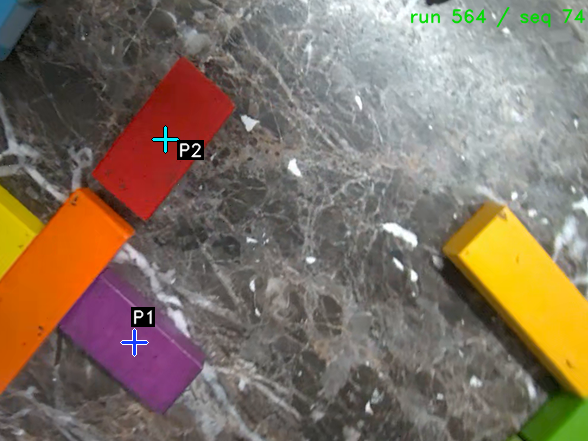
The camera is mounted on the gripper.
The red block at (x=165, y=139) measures three centimetres across.
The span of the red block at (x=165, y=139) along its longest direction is six centimetres.
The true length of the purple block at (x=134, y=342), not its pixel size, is six centimetres.
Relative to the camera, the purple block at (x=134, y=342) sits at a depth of seventeen centimetres.
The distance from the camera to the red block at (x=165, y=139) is seventeen centimetres.
